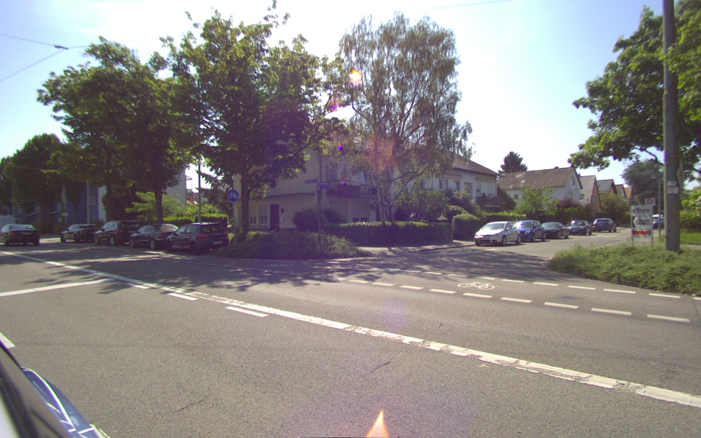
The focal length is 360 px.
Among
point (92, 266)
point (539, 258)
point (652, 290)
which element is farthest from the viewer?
point (539, 258)

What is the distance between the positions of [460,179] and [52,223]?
2074 inches

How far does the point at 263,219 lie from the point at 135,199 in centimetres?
1839

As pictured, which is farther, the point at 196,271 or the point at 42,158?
the point at 42,158

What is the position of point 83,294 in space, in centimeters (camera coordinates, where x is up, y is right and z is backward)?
(-153, -536, -747)

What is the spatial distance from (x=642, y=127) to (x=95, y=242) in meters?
32.2

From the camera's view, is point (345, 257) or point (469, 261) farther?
point (345, 257)

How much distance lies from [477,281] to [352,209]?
19784mm

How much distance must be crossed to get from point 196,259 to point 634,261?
14890 millimetres

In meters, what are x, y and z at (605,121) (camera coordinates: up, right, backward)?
(3.64, 10.10, -14.14)

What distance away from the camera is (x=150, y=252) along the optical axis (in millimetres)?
20124

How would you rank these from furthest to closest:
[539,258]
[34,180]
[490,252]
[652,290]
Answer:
[34,180] → [490,252] → [539,258] → [652,290]

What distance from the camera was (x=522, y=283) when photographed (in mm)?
8465

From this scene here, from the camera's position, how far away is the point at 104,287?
8.27 meters

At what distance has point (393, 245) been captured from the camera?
2095 centimetres

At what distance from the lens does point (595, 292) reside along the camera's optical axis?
7263 millimetres

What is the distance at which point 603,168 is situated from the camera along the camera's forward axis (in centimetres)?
1765

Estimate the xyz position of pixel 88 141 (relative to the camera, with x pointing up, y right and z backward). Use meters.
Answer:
(6.14, -21.19, -30.15)

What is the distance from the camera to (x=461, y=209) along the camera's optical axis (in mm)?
28319

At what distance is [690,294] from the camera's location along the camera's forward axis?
729cm

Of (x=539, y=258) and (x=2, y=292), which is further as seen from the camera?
(x=539, y=258)

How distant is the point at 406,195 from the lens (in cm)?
2533

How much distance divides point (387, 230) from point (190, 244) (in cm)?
1047
